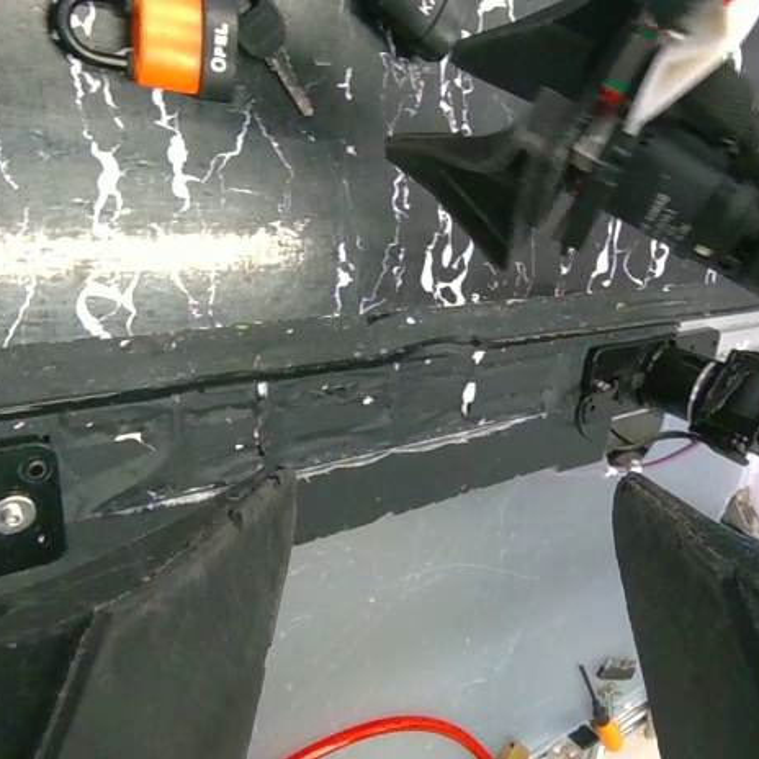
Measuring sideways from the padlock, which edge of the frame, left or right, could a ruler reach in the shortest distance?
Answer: Left.
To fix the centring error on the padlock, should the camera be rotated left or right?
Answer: Left.
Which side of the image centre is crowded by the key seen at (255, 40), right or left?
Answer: Left.
